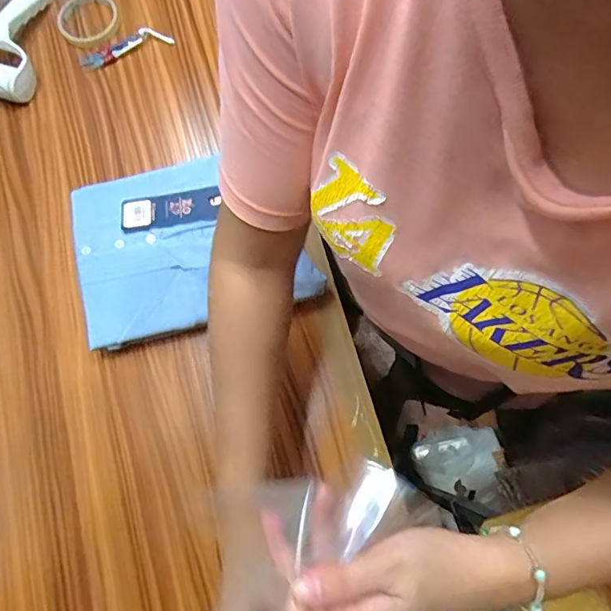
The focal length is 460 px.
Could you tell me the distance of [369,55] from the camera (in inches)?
7.99

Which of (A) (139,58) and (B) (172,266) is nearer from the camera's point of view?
(B) (172,266)

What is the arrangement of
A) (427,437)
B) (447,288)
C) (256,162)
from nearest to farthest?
(447,288)
(256,162)
(427,437)

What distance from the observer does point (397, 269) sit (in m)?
0.27

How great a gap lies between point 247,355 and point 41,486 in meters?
0.33

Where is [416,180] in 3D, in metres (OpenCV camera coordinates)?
(0.056, -0.063, 0.231)

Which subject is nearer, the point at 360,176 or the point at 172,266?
the point at 360,176

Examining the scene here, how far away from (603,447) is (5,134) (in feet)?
4.43

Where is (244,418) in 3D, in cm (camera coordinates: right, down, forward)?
(-4.8, 8.9, 35.5)

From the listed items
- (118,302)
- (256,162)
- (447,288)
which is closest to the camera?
(447,288)

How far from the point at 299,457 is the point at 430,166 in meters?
0.36

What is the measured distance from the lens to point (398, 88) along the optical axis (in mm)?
205

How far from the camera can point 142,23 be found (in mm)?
671

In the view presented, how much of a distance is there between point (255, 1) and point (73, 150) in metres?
0.49

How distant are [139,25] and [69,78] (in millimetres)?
128

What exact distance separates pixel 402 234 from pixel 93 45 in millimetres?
648

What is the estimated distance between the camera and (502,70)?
18.0cm

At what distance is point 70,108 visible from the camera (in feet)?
2.11

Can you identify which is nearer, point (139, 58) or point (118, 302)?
point (118, 302)

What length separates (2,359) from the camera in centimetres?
55.1

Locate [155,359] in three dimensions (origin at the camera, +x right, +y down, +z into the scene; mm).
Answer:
(-176, 64, 539)

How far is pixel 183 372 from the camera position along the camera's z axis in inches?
20.90

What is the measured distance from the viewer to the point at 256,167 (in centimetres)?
29.5
